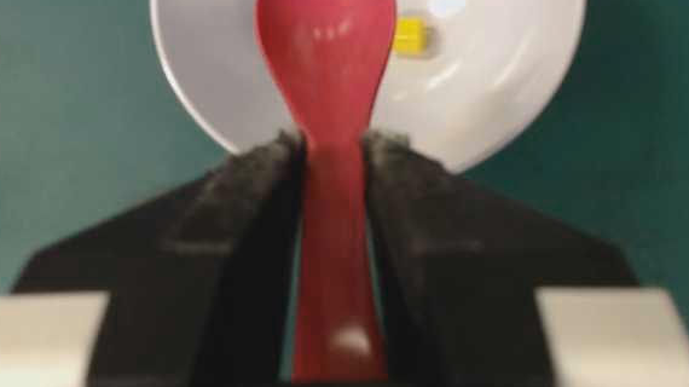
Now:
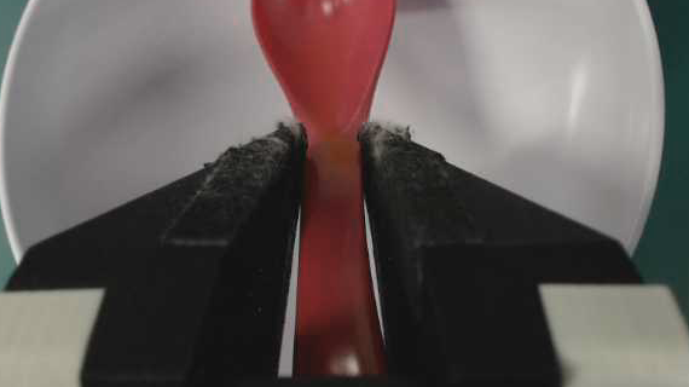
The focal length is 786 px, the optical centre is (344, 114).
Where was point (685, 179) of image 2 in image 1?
[595, 101]
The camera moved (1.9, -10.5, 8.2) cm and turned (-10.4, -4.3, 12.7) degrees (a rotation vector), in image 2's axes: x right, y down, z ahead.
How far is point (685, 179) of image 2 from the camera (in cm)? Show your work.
In image 1: (595, 101)
Lens distortion: small
Corrected for the turn = (595, 101) rotated by (10.4, 4.3, -12.7) degrees = (643, -110)
Disparity in y = -110 − 179 = -289 px
Pixels from centre = -110 − 114 = -224 px
Depth = (focal length × move down − pixels from centre × move ahead) / disparity = (786 × (-10.5) − (-224) × 8.2) / (-289) = (-8253 − (-1836.8)) / (-289) = -6416.2 / (-289) = 22.2 cm
